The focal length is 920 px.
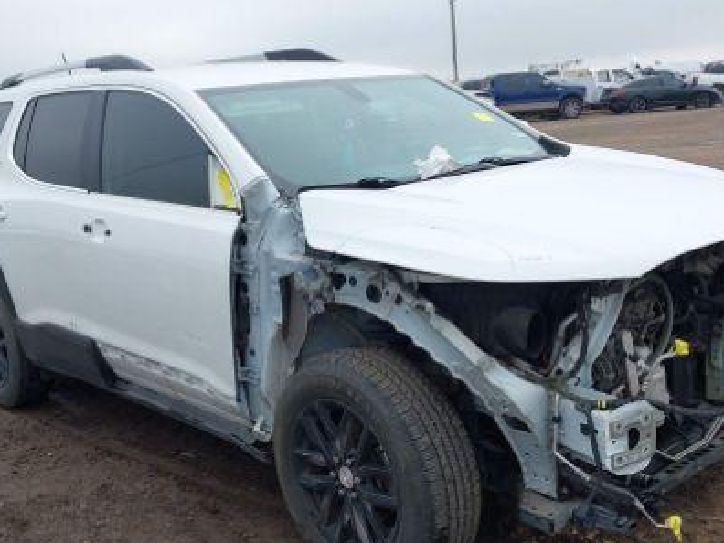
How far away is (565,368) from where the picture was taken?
2928 millimetres

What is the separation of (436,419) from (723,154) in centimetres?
1466

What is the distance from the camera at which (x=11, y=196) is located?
496cm

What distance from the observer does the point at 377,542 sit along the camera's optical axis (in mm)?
3214

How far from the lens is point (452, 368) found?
2994 mm

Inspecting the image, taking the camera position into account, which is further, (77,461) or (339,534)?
(77,461)

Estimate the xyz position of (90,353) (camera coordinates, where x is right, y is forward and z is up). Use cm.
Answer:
(-134, 450, -41)

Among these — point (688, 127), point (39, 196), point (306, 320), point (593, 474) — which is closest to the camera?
point (593, 474)

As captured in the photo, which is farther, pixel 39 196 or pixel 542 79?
pixel 542 79

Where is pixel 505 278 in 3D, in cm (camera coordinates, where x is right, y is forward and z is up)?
(42, 271, -2)

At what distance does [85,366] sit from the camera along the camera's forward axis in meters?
4.60

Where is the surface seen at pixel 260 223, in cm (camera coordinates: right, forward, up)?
(-39, 349, 18)

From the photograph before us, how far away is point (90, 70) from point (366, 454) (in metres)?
2.90

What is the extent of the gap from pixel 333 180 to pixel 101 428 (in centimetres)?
240

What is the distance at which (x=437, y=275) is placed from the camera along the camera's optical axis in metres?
2.88

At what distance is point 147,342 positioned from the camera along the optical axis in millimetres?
4099

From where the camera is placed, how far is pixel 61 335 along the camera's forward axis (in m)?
4.70

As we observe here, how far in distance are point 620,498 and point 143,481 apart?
2.46 m

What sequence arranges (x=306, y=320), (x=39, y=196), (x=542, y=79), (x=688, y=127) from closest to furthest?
(x=306, y=320) → (x=39, y=196) → (x=688, y=127) → (x=542, y=79)

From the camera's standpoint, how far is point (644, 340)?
342 cm

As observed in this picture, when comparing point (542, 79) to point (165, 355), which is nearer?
point (165, 355)

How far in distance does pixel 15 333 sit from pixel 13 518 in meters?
1.38

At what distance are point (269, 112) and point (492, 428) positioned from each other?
5.53ft
